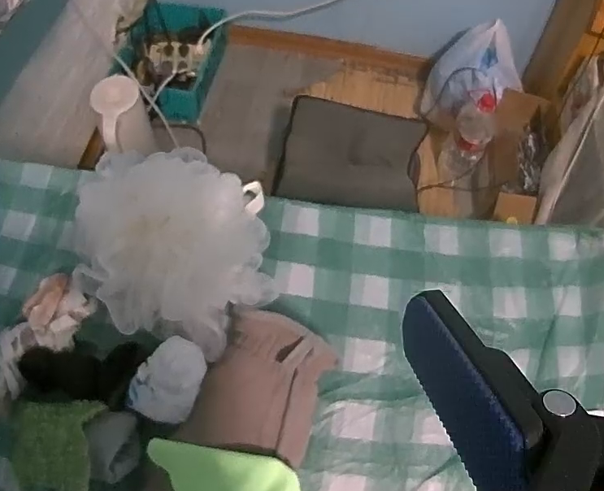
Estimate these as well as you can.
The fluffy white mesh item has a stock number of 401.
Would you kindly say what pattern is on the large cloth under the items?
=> It has a green and white checked pattern.
What is the depth value of the folded beige-pink cloth seen at x=275, y=393, in centimetres? Number only.
=> 35.7
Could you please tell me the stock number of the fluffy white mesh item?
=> 401
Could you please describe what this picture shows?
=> A robot gripper is over a green and white checked cloth holding a white mesh puff, folded fabric and other soft items, with a grey cushion, a plastic bottle and bags on the floor beyond.
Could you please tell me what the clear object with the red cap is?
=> A plastic bottle
